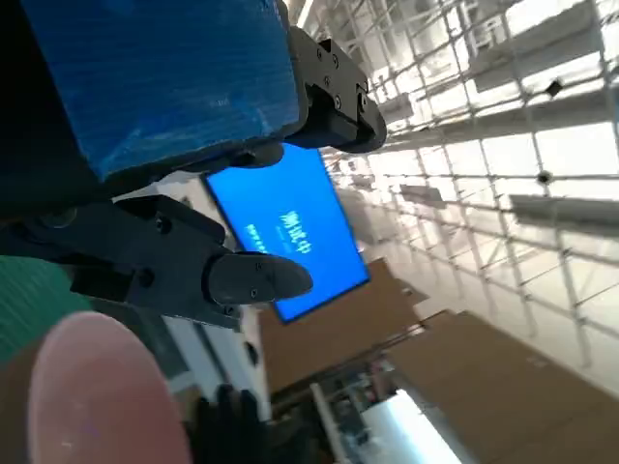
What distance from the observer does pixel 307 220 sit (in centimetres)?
120.5

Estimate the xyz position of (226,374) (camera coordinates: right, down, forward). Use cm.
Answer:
(-23.1, 39.8, 107.3)

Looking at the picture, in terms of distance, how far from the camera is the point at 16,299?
35.8 cm

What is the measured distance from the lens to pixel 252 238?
1168 millimetres

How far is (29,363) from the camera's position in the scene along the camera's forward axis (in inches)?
8.44

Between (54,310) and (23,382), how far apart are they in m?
0.242

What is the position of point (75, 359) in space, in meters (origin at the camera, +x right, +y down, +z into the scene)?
(-0.181, 0.097, 0.292)

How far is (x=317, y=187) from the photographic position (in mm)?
1202

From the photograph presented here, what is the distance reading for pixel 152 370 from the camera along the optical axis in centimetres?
35.2

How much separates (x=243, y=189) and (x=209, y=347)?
46.4 cm

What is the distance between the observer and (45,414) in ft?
0.942

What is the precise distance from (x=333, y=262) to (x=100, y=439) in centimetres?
96.3

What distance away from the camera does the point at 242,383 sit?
3.559 feet

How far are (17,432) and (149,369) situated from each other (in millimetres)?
168

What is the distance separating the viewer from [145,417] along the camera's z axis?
1.148 feet

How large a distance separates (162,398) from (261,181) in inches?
33.67

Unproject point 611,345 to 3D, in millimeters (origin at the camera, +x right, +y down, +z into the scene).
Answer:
(2280, 836, 2823)
